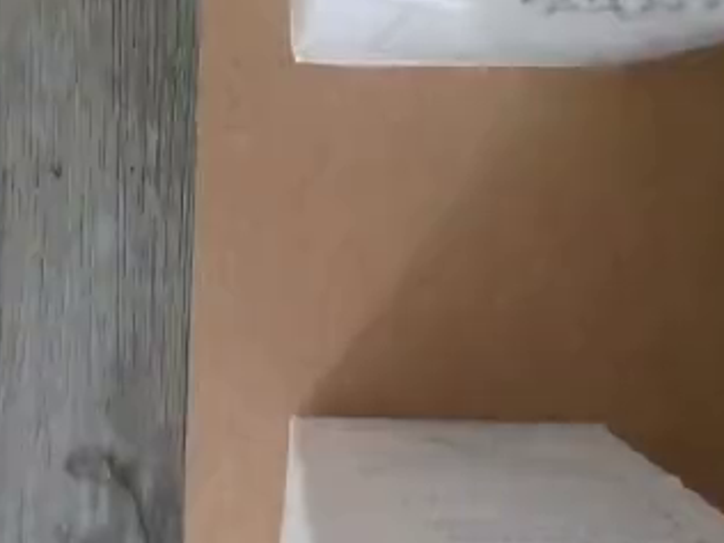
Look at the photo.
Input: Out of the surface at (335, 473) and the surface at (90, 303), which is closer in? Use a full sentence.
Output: Of the surface at (335, 473) and the surface at (90, 303), nearest the camera position is the surface at (335, 473).
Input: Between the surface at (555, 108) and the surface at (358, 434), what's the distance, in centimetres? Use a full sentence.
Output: Taking depth into account, the surface at (555, 108) and the surface at (358, 434) are 7.7 cm apart.
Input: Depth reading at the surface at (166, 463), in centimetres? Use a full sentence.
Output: The depth at the surface at (166, 463) is 35.1 cm.
